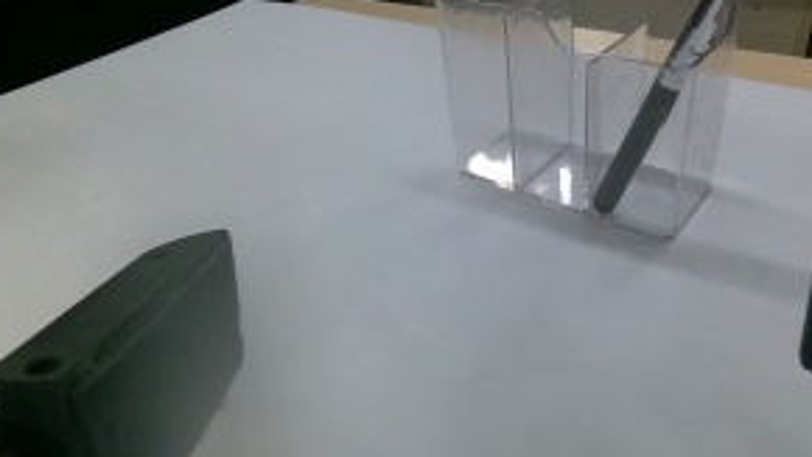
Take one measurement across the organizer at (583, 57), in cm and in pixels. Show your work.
True span ≈ 13.1 cm
Opposite edges: (445, 74), (719, 116)
Span in the image = √((719 − 445)² + (116 − 74)²) = 277 px
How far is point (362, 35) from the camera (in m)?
0.546
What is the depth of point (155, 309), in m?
0.068
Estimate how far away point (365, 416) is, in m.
0.219
